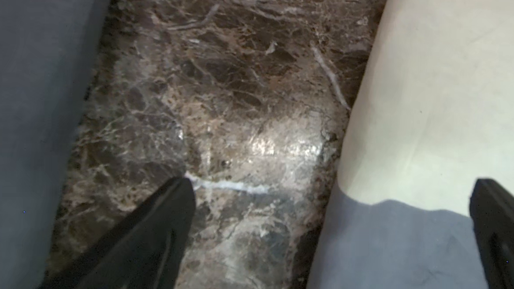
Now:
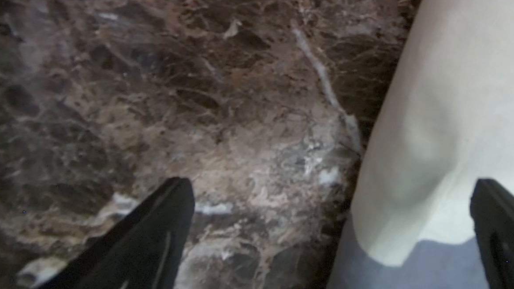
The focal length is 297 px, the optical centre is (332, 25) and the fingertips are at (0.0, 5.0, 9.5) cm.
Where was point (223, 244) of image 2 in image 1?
[261, 222]
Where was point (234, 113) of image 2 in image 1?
[271, 110]
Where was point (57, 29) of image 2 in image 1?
[163, 49]
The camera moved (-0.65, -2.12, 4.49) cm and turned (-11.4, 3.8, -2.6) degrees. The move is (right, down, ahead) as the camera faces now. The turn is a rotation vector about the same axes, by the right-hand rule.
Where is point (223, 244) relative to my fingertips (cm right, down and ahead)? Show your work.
In image 1: (261, 222)
Lens distortion: small
With the camera's turn undone = (261, 222) rotated by (11.4, -3.8, 2.6) degrees = (241, 145)
Shift in y = 145 - 244 = -99 px
Pixels from centre = 145 - 25 = 120 px
Depth = (focal length * move down - pixels from centre * move ahead) / shift = (297 * (-2.12) - 120 * 4.49) / (-99) = (-629.64 - 538.8) / (-99) = -1168.44 / (-99) = 11.8 cm
Right of the camera ~ -4.3 cm
Down from the camera ~ 8.2 cm
From the fingertips = (right, down, depth) - fingertips = (-4.3, 8.2, 11.8) - (0.0, 5.0, 9.5) = (-4.3, 3.2, 2.3) cm
Would closing now pinch that exact spot? no
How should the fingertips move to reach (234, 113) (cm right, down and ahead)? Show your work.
In image 1: (271, 110)
Lens distortion: small
With the camera's turn undone = (271, 110) rotated by (11.4, -3.8, 2.6) degrees = (250, 46)
Shift in y = 46 - 113 = -67 px
Pixels from centre = 46 - 25 = 21 px
Depth = (focal length * move down - pixels from centre * move ahead) / shift = (297 * (-2.12) - 21 * 4.49) / (-67) = (-629.64 - 94.29) / (-67) = -723.93 / (-67) = 10.8 cm
Right of the camera ~ -3.6 cm
Down from the camera ~ 3.0 cm
From the fingertips = (right, down, depth) - fingertips = (-3.6, 3.0, 10.8) - (0.0, 5.0, 9.5) = (-3.6, -2.0, 1.3) cm
Would closing now pinch that exact spot? no
